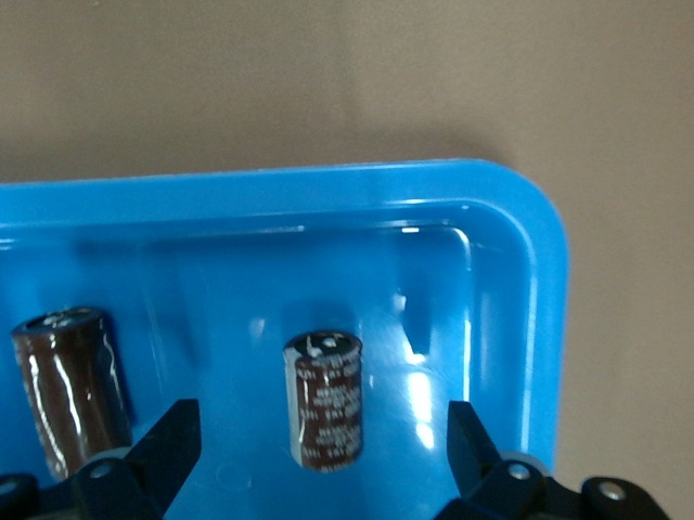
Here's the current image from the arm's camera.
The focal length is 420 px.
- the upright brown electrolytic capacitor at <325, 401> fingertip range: 19 mm.
